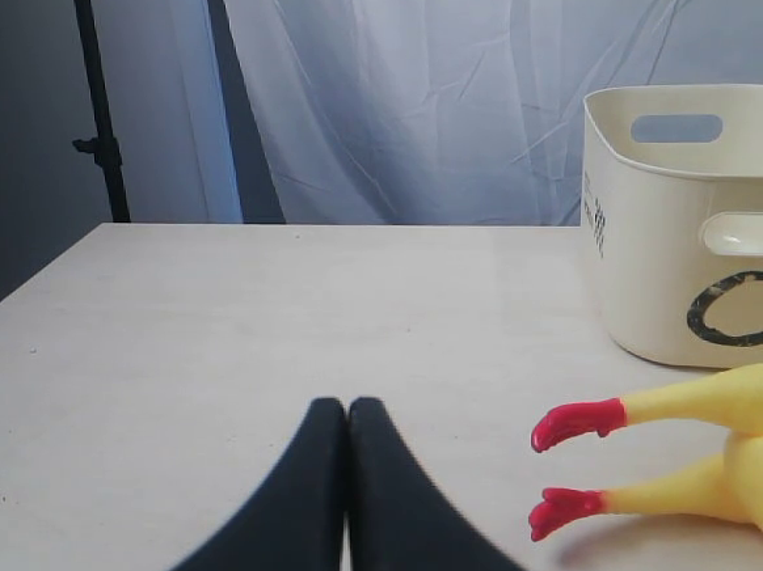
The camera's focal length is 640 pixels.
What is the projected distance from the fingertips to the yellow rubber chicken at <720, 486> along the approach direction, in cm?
15.9cm
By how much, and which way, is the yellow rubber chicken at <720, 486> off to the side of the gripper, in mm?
182mm to the right
